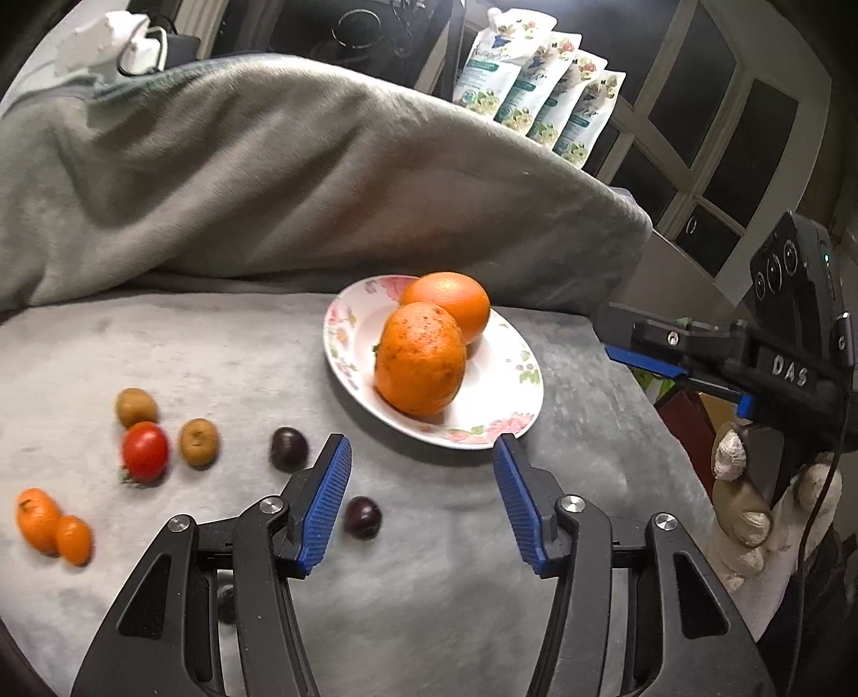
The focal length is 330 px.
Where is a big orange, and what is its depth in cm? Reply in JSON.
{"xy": [457, 294], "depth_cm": 25.0}
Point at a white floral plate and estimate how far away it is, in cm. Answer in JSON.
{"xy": [498, 398], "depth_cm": 26.0}
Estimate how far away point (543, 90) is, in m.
0.343
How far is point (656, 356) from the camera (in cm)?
12.0
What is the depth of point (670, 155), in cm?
106.0
